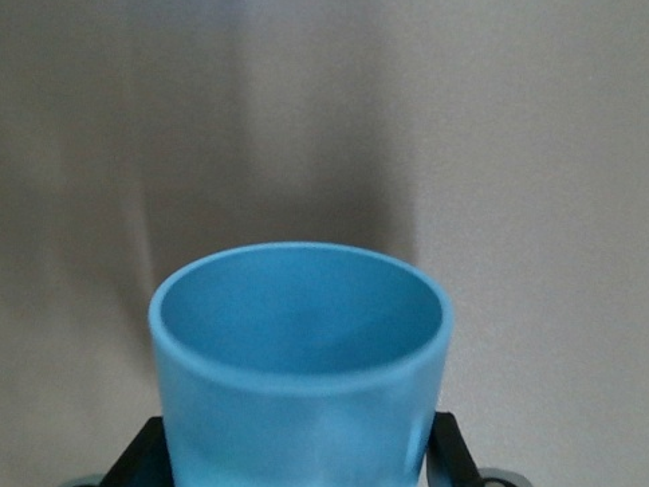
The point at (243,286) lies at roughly 16.9 cm from the camera.
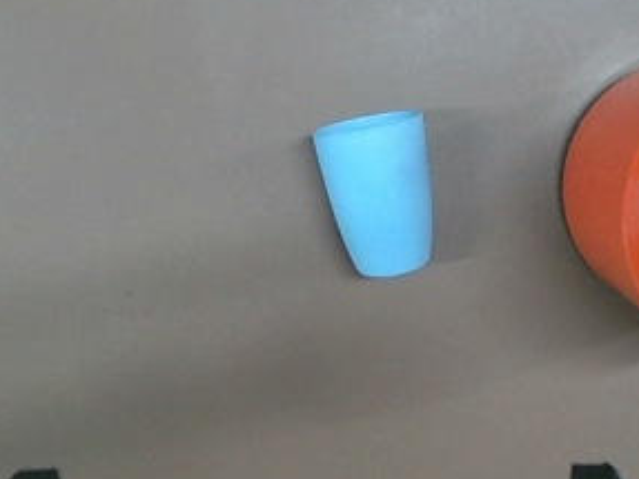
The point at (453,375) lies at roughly 66.0 cm from the camera.
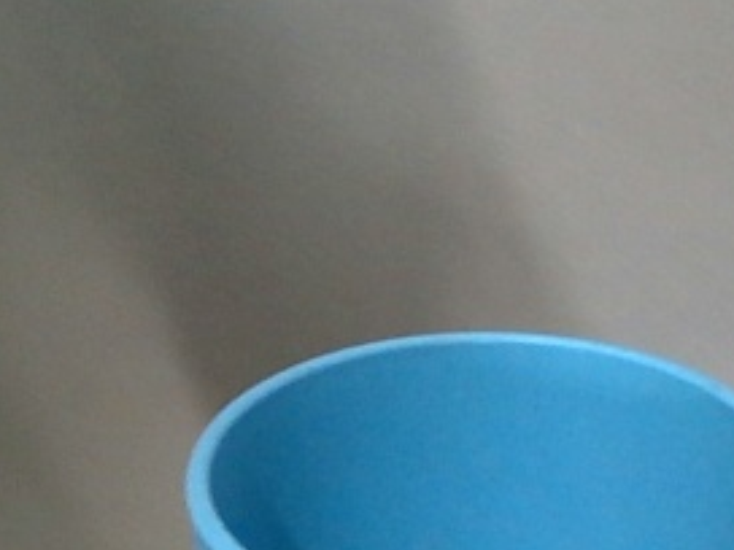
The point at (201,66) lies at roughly 29.5 cm from the camera.
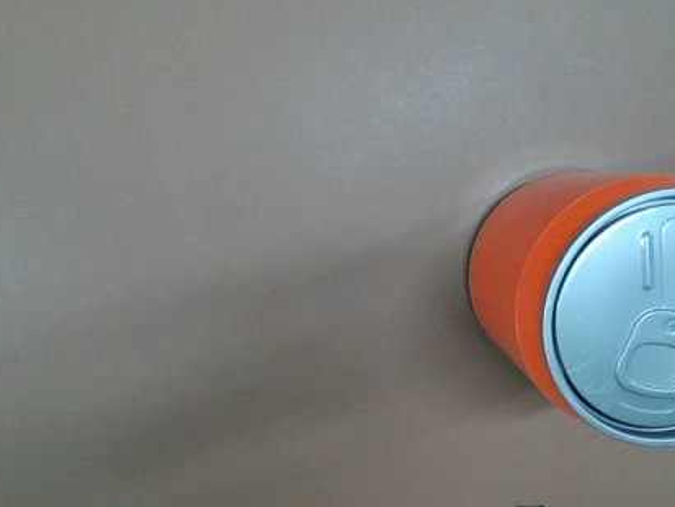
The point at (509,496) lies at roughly 61.2 cm from the camera.
